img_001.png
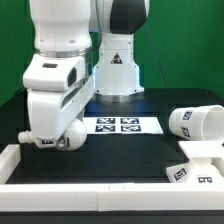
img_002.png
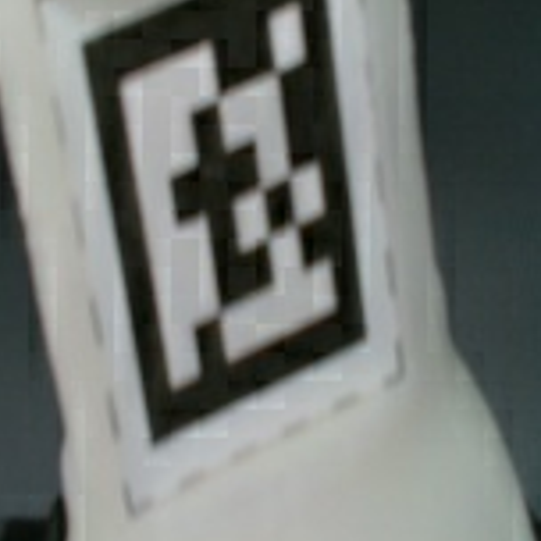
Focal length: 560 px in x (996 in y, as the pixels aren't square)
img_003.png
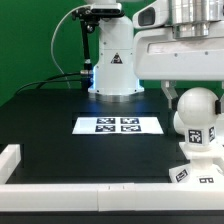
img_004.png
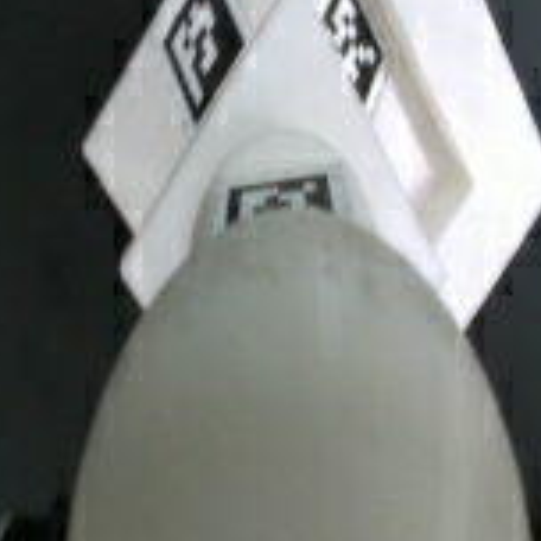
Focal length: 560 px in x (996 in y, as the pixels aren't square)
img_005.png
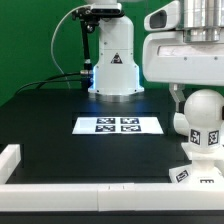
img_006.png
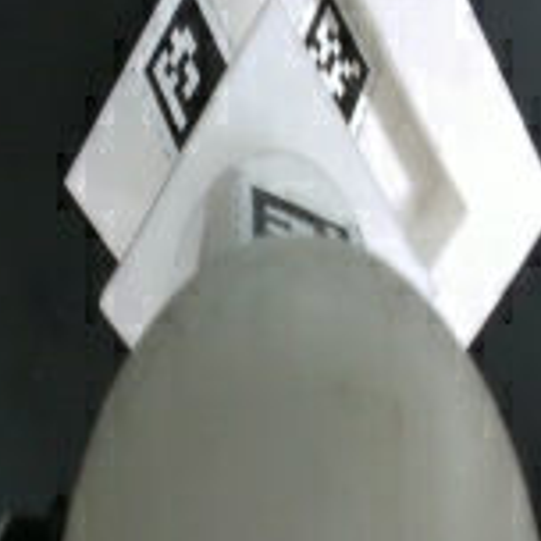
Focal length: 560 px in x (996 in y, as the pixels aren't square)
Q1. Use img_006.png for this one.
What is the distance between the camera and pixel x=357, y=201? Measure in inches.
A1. Approximately 5.0 in

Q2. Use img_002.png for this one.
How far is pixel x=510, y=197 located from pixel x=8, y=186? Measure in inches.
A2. Approximately 4.3 in

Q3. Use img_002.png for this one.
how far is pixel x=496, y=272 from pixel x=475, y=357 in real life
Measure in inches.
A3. Approximately 0.5 in

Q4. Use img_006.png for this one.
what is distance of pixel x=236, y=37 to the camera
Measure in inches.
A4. Approximately 6.4 in

